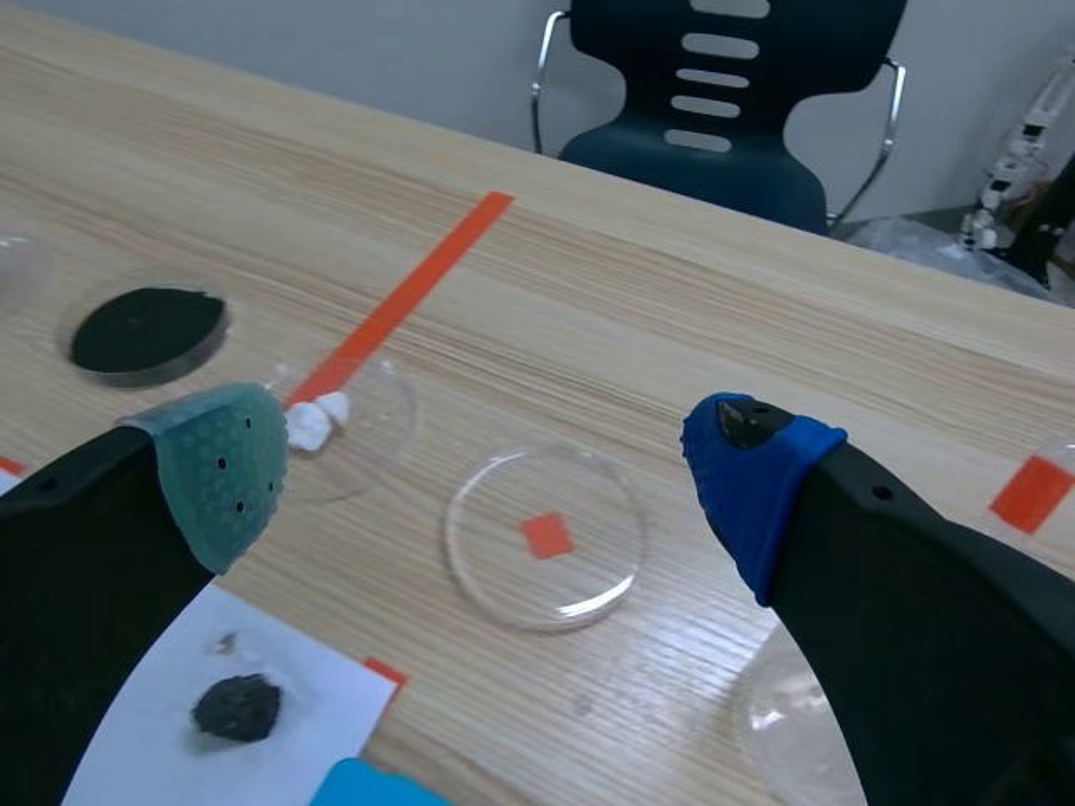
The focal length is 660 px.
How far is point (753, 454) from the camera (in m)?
0.10
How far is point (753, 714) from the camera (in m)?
0.26
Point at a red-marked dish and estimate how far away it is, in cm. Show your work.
Location: (546, 538)
Edges: (444, 537), (644, 537)
Span in pixels = 644 - 444 = 200 px
Real span: about 9.3 cm
Depth = focal length * real span / span in pixels = 660 * 9.3 / 200 = 30.7 cm
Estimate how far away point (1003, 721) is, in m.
0.06
